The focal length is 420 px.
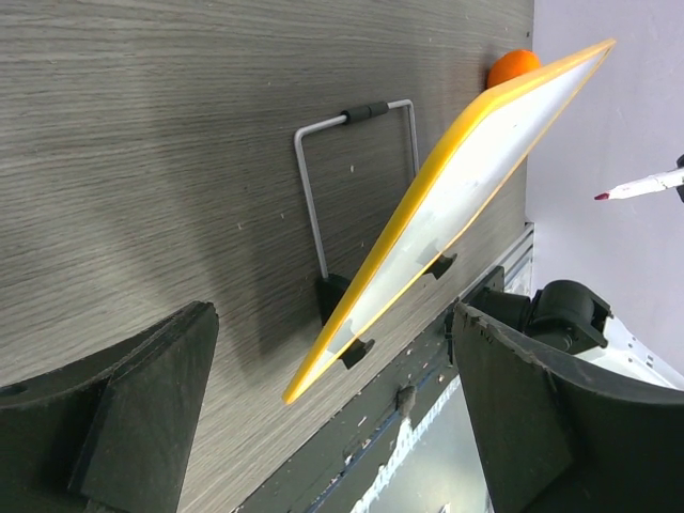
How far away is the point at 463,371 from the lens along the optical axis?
0.442ft

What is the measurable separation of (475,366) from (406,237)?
60 mm

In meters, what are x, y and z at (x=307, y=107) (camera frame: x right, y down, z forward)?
(-0.023, -0.099, 0.273)

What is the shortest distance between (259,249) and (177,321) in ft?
0.42

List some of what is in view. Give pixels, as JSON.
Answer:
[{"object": "wire stand", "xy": [358, 160]}]

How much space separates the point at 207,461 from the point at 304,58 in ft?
0.82

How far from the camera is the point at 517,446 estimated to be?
0.10 m

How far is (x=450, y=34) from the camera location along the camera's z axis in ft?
1.40

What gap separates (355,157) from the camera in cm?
32.0

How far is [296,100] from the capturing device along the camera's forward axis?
264 millimetres

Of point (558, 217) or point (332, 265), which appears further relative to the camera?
point (558, 217)

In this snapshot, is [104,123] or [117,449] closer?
[117,449]

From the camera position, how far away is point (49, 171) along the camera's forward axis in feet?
0.53

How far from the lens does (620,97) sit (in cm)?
64.8

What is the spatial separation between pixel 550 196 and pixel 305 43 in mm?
637

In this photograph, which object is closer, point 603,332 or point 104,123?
point 104,123

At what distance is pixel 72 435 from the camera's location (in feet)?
0.22

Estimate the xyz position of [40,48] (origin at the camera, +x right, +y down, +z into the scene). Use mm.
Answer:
(-113, -78, 155)
